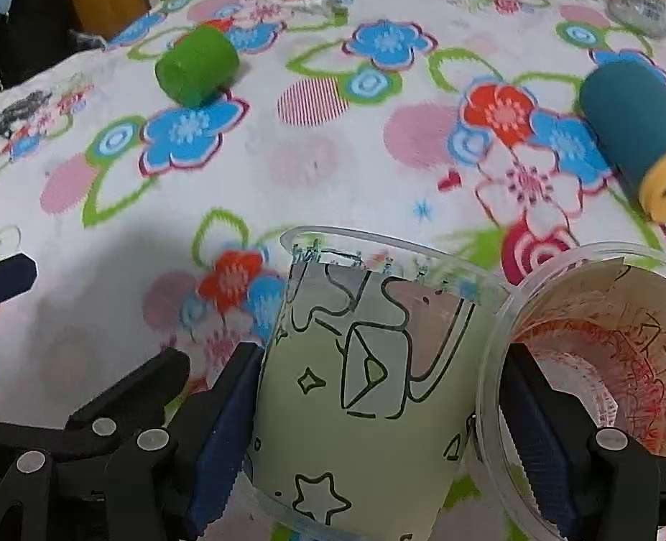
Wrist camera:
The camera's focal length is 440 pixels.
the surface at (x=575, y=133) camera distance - 26 centimetres
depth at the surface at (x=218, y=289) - 23 centimetres
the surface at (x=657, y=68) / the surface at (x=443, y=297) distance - 38 centimetres
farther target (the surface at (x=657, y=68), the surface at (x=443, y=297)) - the surface at (x=657, y=68)
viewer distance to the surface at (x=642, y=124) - 20 centimetres
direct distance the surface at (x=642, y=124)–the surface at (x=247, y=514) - 29 centimetres
